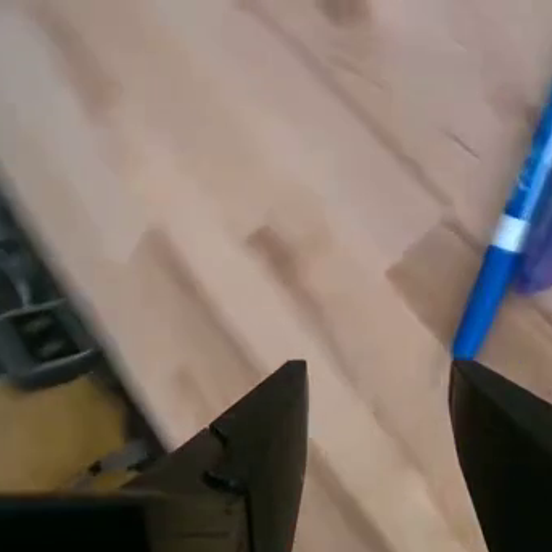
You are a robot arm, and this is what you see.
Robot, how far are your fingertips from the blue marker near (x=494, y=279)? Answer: 102 mm
